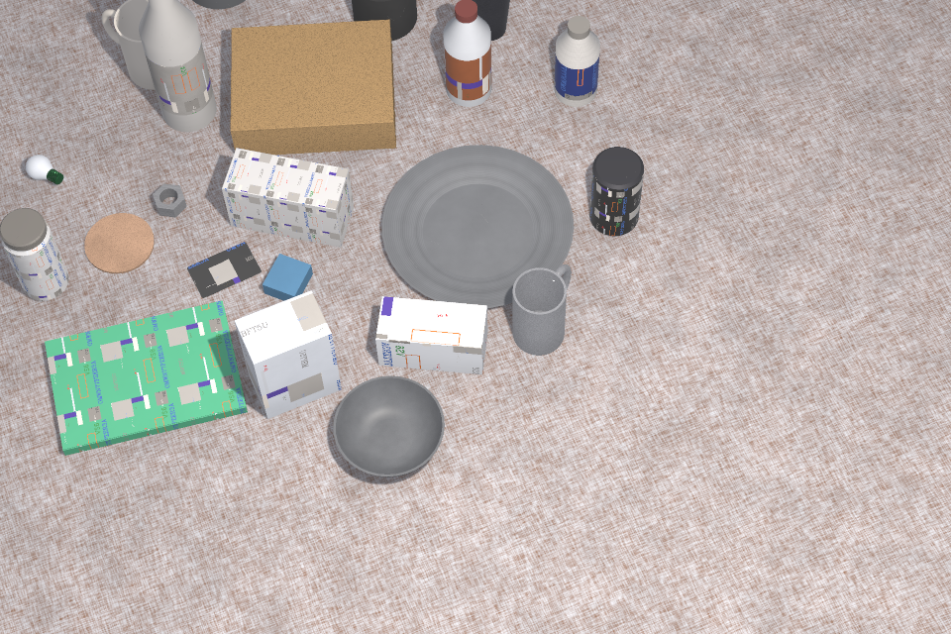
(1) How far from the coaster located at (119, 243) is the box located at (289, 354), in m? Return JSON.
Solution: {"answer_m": 0.38}
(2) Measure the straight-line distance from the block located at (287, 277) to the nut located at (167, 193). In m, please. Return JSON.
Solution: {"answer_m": 0.22}
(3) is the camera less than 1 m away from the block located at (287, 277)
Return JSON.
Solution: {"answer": false}
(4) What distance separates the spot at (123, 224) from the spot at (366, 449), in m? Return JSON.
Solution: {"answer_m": 0.47}
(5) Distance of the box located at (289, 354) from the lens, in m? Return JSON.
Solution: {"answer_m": 2.25}
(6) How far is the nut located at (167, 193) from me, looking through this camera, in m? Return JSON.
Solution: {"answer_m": 2.52}
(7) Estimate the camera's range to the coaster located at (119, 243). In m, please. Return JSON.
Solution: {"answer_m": 2.49}
